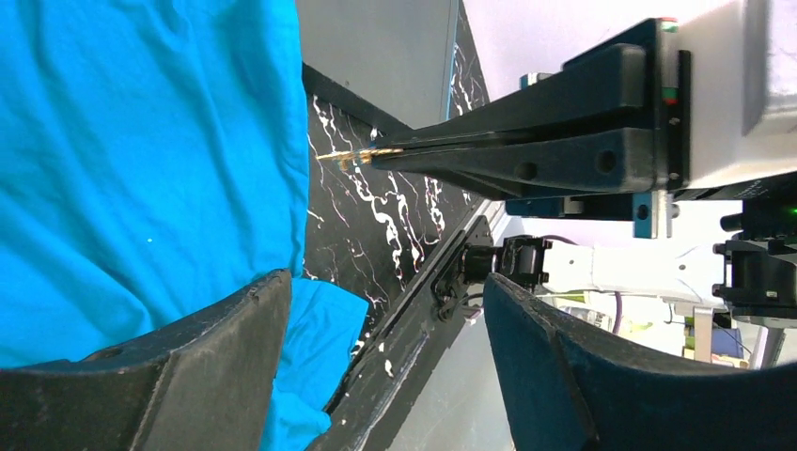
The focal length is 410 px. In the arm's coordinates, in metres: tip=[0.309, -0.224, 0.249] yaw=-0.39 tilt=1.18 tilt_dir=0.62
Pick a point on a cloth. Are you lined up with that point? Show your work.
Cloth: at (142, 160)
Going straight down, the gripper lands at: (141, 258)
Error right in the picture ≈ 0.004 m
Error up in the picture ≈ 0.071 m
Picture right, in the arm's axes = (cos(yaw), sin(yaw)) = (cos(-0.39), sin(-0.39)) = (0.925, -0.380)
Picture up, in the arm's axes = (-sin(yaw), cos(yaw)) = (0.380, 0.925)
Move = error right * picture right + error up * picture up = 0.004 * (0.925, -0.380) + 0.071 * (0.380, 0.925) = (0.031, 0.064) m
Target = tip + move = (0.309, -0.224) + (0.031, 0.064) = (0.340, -0.160) m
Length of the move = sqrt(0.031^2 + 0.064^2) = 0.071 m
Lined up (within 0.02 m)? 0.071 >= 0.02, so no
